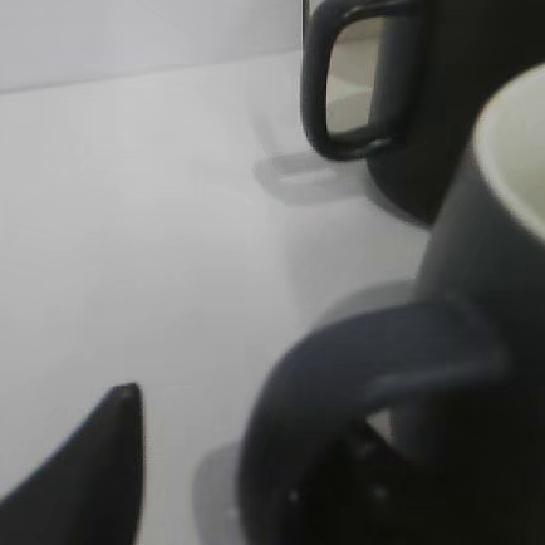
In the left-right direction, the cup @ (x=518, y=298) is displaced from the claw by 4.0cm to the right.
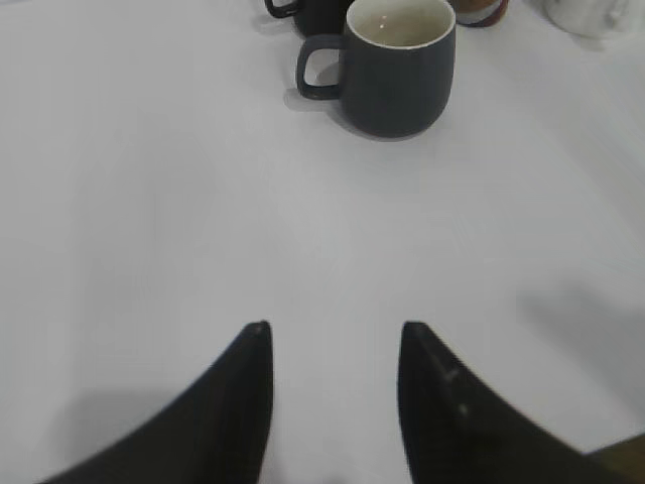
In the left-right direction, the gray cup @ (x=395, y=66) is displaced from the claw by 4.6cm to the right.
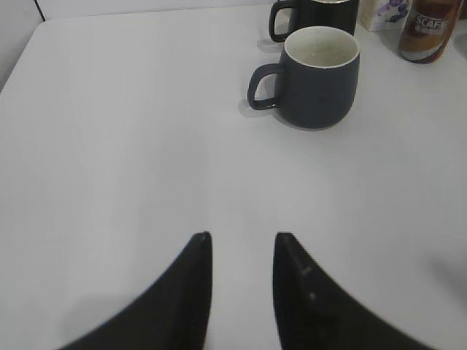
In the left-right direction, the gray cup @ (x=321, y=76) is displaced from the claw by 8.3cm to the right.
